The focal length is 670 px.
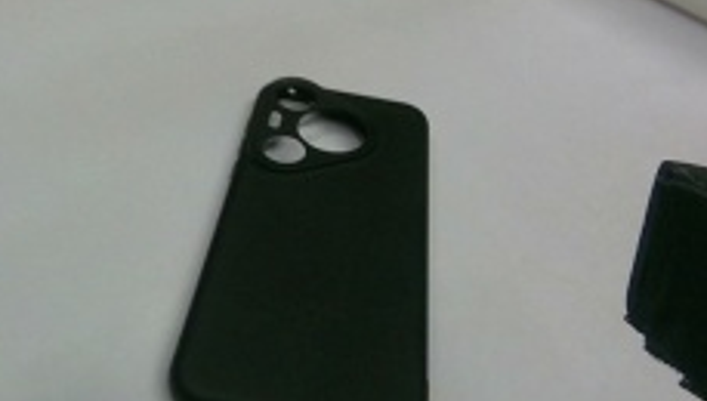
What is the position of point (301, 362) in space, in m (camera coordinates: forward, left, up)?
(0.209, 0.017, -0.050)

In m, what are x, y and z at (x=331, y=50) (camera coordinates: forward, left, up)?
(0.348, 0.012, 0.078)

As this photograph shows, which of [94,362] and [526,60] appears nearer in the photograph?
[94,362]

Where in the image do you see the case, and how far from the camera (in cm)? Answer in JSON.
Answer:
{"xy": [310, 257], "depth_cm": 23.8}

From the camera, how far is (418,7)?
39.5cm

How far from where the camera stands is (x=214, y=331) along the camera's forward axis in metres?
0.210

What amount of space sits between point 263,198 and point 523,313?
101 mm

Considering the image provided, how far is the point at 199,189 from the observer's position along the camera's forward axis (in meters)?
0.263

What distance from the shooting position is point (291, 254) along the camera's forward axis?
0.238 meters

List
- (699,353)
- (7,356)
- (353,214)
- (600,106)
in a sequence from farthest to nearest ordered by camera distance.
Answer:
(600,106) → (353,214) → (7,356) → (699,353)

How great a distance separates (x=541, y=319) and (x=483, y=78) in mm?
144

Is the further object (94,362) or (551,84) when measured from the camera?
(551,84)

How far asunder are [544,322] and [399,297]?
5.4cm

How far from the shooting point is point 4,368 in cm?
19.5

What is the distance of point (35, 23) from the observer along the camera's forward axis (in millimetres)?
322

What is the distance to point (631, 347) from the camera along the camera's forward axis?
25.1 centimetres

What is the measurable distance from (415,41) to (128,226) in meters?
0.196

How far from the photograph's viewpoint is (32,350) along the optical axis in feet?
0.662
